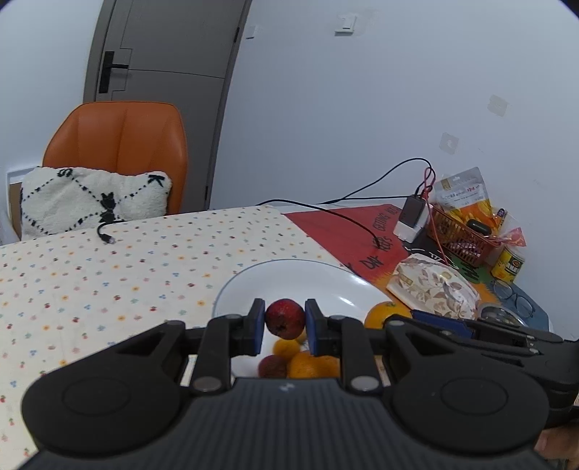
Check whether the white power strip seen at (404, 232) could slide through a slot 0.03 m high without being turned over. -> No
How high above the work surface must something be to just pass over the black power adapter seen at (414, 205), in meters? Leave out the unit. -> 0.097
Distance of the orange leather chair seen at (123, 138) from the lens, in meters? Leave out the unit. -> 0.678
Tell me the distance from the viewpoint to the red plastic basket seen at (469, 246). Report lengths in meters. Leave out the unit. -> 0.563
